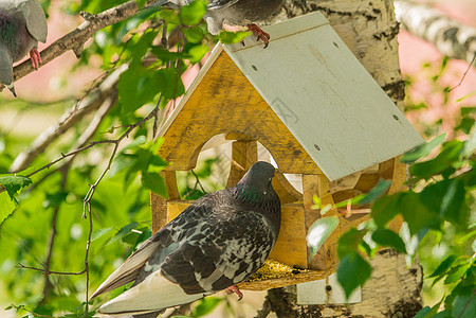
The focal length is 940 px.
> I want to know how far the spot at pixel column 203, row 103 is from the wooden bird feeder house @ column 293, row 129.
0.142 m
> What's the depth to the wooden bird feeder house?
1.116 m
> Work out which of the spot at pixel column 203, row 103 and the spot at pixel column 289, row 4 is closer to the camera.
the spot at pixel column 203, row 103
> Report the depth value at the spot at pixel column 244, row 224.
1.111 m
> Say whether the spot at pixel column 332, row 46 is located less than 2 m from the camera that shot this. (Y/N)
Y
